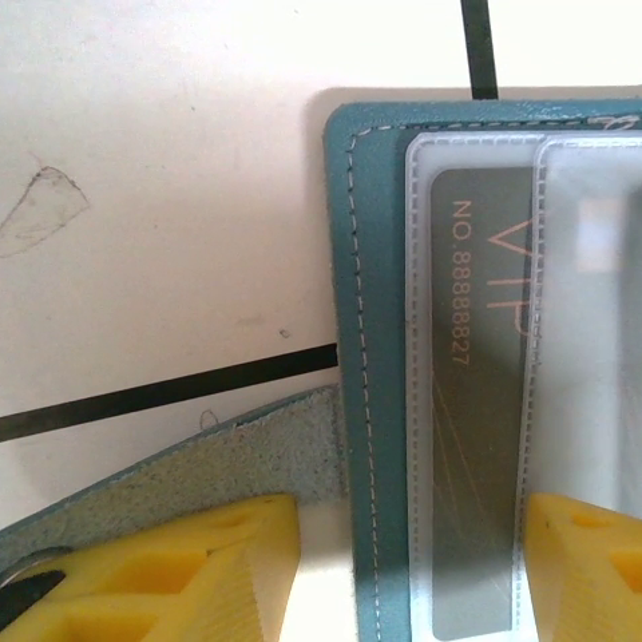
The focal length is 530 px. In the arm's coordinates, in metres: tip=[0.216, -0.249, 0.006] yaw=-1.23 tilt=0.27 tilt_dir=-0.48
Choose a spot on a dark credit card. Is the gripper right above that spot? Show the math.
Dark credit card: at (480, 206)
Where the gripper would land: (408, 516)
Offset right in the picture ≈ 0.010 m
Offset up in the picture ≈ 0.054 m
Picture right, in the arm's axes = (cos(yaw), sin(yaw)) = (cos(-1.23), sin(-1.23)) = (0.334, -0.942)
Picture up, in the arm's axes = (-sin(yaw), cos(yaw)) = (0.942, 0.334)
Move = offset right · picture right + offset up · picture up = 0.010 · (0.334, -0.942) + 0.054 · (0.942, 0.334) = (0.054, 0.009) m
Target = tip + move = (0.216, -0.249) + (0.054, 0.009) = (0.270, -0.240) m
Distance to move = √(0.054² + 0.009²) = 0.055 m
Lined up (within 0.02 m)? 0.055 ≥ 0.02, so no
